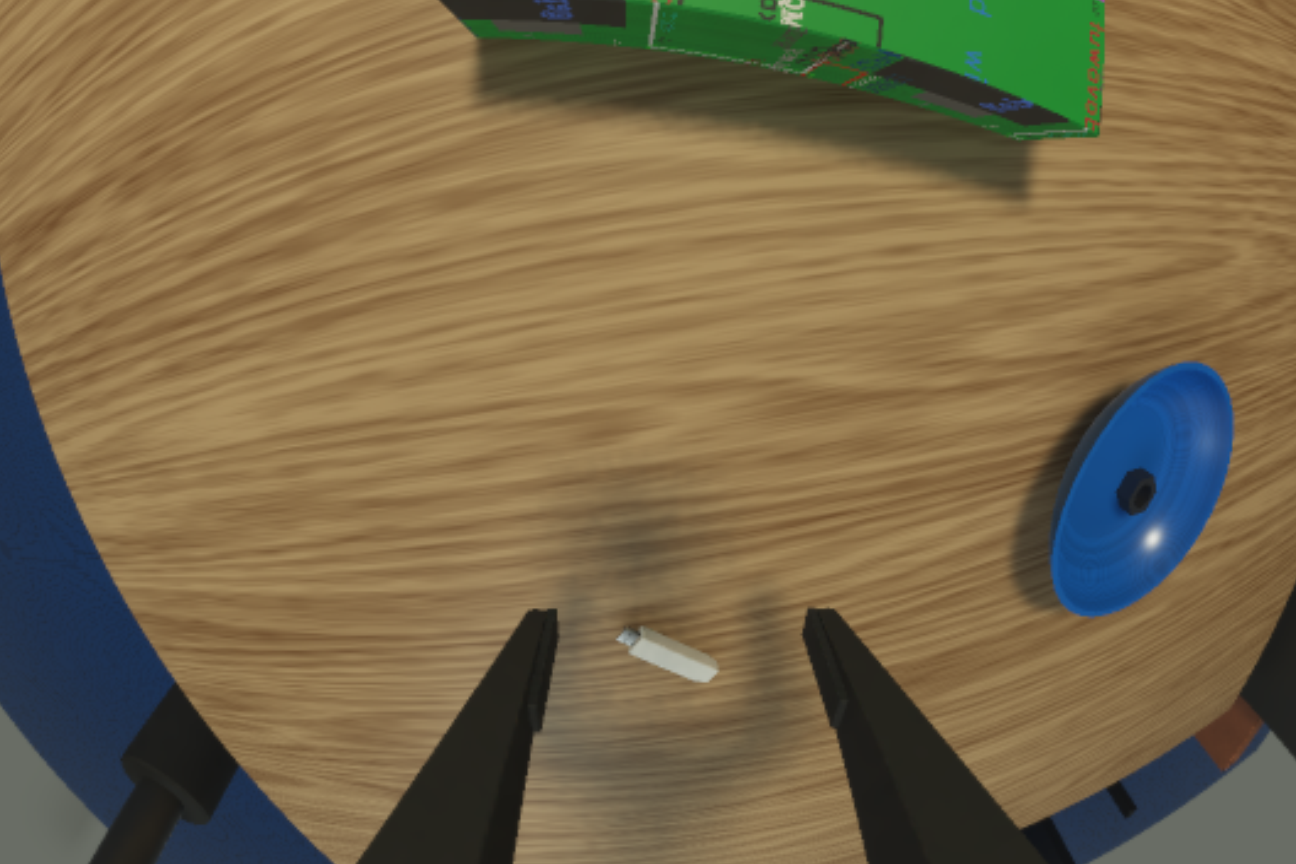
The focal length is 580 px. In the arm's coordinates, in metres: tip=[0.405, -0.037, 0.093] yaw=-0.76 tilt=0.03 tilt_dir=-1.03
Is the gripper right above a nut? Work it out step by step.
Nut: pixel (1130, 489)
Going straight down, the gripper lands at: (665, 485)
Offset right in the picture: about 0.218 m
Offset up in the picture: about -0.008 m
Picture right, in the arm's axes = (cos(yaw), sin(yaw)) = (cos(-0.76), sin(-0.76)) = (0.725, -0.689)
Picture up, in the arm's axes = (-sin(yaw), cos(yaw)) = (0.689, 0.725)
Move = offset right * picture right + offset up * picture up = 0.218 * (0.725, -0.689) + (-0.008) * (0.689, 0.725) = (0.153, -0.156) m
Target = tip + move = (0.405, -0.037) + (0.153, -0.156) = (0.558, -0.193) m
Length of the move = sqrt(0.153^2 + (-0.156)^2) = 0.219 m
Lined up (within 0.02 m)? 0.219 >= 0.02, so no
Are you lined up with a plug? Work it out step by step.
Plug: pixel (668, 654)
Going straight down, the gripper lands at: (665, 485)
Offset right in the picture: about 0.003 m
Offset up in the picture: about -0.074 m
Picture right, in the arm's axes = (cos(yaw), sin(yaw)) = (cos(-0.76), sin(-0.76)) = (0.725, -0.689)
Picture up, in the arm's axes = (-sin(yaw), cos(yaw)) = (0.689, 0.725)
Move = offset right * picture right + offset up * picture up = 0.003 * (0.725, -0.689) + (-0.074) * (0.689, 0.725) = (-0.049, -0.056) m
Target = tip + move = (0.405, -0.037) + (-0.049, -0.056) = (0.356, -0.093) m
Length of the move = sqrt((-0.049)^2 + (-0.056)^2) = 0.074 m
Lined up (within 0.02 m)? 0.074 >= 0.02, so no
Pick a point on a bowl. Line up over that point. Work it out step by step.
Bowl: pixel (1184, 467)
Going straight down, the gripper lands at: (665, 485)
Offset right in the picture: about 0.260 m
Offset up in the picture: about 0.002 m
Picture right, in the arm's axes = (cos(yaw), sin(yaw)) = (cos(-0.76), sin(-0.76)) = (0.725, -0.689)
Picture up, in the arm's axes = (-sin(yaw), cos(yaw)) = (0.689, 0.725)
Move = offset right * picture right + offset up * picture up = 0.260 * (0.725, -0.689) + 0.002 * (0.689, 0.725) = (0.190, -0.178) m
Target = tip + move = (0.405, -0.037) + (0.190, -0.178) = (0.595, -0.215) m
Length of the move = sqrt(0.190^2 + (-0.178)^2) = 0.260 m
Lined up before moving (within 0.02 m)? 0.260 >= 0.02, so no
